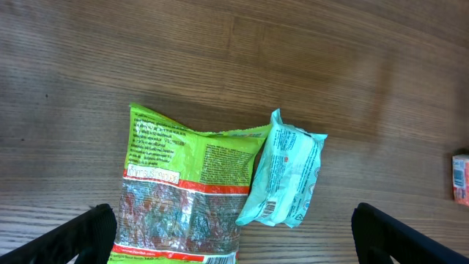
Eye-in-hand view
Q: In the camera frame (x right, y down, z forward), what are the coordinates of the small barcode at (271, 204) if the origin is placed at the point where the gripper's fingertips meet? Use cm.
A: (3.8, 4.0, 15.0)
